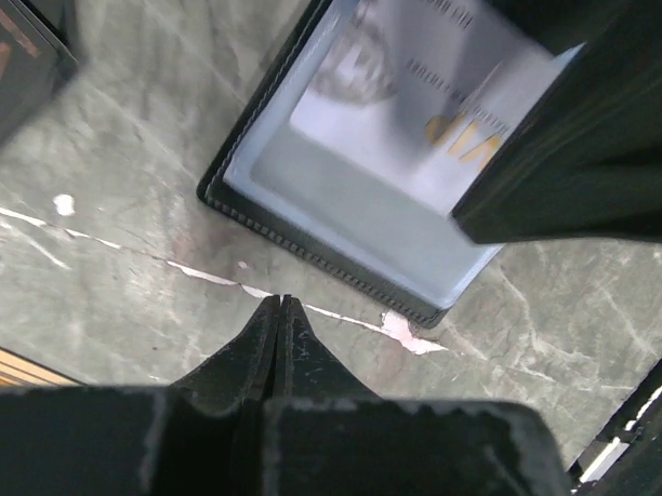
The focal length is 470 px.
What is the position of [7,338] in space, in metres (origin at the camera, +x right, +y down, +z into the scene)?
(-0.116, 0.033, 0.159)

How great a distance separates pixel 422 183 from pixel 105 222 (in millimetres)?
105

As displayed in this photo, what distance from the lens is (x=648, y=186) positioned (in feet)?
0.287

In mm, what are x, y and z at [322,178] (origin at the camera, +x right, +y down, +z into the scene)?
(-3, -22, 151)

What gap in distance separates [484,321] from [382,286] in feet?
0.165

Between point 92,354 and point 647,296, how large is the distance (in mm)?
226

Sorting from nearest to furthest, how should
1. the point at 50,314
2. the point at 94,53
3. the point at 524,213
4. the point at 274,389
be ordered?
the point at 274,389 → the point at 524,213 → the point at 94,53 → the point at 50,314

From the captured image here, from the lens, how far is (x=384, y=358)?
19.2 cm

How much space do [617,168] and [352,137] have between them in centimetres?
7.9

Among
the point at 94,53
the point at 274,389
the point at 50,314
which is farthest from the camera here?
the point at 50,314

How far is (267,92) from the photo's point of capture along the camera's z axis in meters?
0.141

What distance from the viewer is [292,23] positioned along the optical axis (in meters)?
0.136

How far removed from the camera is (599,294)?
19.8 cm

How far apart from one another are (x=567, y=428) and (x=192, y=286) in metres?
0.190

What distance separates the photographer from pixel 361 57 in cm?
13.8

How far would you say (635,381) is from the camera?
224 mm

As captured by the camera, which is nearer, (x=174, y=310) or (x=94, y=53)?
(x=94, y=53)

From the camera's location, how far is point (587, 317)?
0.664 ft

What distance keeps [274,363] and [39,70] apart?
10.2 centimetres

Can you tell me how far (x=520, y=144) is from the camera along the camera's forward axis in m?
0.090

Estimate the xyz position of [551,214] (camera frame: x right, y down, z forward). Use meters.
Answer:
(0.046, -0.007, 0.101)

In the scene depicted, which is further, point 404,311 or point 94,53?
point 404,311
